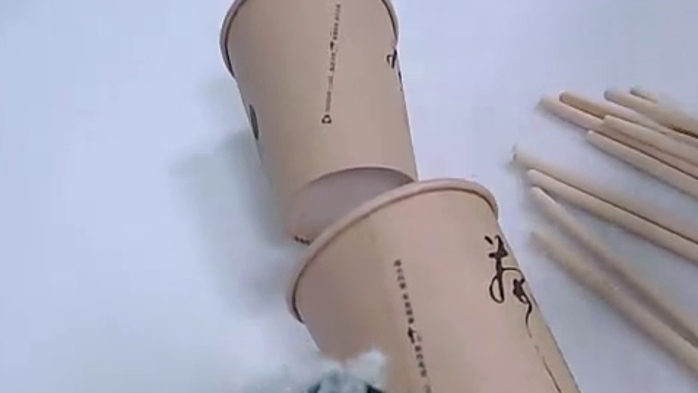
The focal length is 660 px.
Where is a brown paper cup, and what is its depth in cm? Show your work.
Position in the image: (308, 37)
Opposite edges: (250, 121), (398, 67)
Size in pixels = √((398 - 250)² + (121 - 67)²) = 158 px
Real size ≈ 5.8 cm
Distance from the camera = focal length · real size / size in pixels = 660 · 5.8 / 158 = 24.2 cm
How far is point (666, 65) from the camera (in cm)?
28.1
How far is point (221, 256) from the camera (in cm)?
26.8
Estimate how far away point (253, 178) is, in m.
0.29
